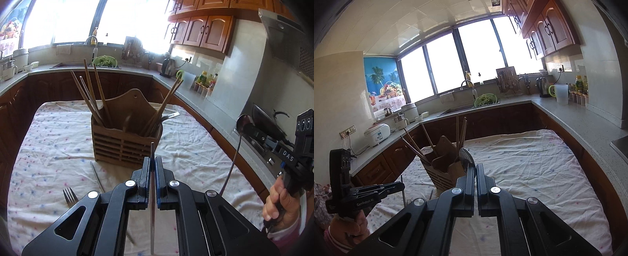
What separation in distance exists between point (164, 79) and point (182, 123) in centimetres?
79.9

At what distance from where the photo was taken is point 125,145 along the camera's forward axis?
26.0 cm

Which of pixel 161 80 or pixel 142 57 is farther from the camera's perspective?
pixel 142 57

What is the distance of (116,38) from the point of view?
1.380m

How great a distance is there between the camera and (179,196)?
0.063 metres

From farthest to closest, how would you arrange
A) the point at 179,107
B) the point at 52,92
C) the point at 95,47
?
the point at 95,47
the point at 52,92
the point at 179,107

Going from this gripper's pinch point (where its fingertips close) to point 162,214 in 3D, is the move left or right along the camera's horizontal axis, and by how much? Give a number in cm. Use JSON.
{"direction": "right", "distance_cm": 2.6}

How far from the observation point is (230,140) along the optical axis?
506mm

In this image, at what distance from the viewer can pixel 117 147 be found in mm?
259

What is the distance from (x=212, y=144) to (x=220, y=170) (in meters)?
0.147

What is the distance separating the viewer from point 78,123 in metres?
0.383

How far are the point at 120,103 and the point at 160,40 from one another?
1.854 m

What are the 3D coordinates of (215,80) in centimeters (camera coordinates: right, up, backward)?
(67.1, 50.2, -107.0)

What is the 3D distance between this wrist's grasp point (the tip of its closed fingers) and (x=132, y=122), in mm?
159

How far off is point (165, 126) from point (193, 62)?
1.332m

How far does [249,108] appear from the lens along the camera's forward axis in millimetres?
664

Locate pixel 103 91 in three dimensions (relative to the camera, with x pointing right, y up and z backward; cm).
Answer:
(-49.7, 39.7, -116.4)

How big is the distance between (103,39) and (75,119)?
1531 mm

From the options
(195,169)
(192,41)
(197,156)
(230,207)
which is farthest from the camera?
(192,41)

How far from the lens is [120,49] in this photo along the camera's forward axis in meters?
1.385

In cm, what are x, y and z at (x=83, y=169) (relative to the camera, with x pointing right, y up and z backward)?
(-16.7, -9.9, -25.7)

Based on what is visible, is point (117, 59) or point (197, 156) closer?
point (197, 156)

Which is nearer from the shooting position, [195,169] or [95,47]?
[195,169]

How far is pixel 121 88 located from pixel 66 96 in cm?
61.0

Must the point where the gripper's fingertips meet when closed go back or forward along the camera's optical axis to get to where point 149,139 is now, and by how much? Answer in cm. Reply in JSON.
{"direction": "forward", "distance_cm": 11.5}

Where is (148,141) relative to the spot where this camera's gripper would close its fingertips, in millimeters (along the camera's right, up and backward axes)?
(-5, 11, -116)

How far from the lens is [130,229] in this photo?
0.176m
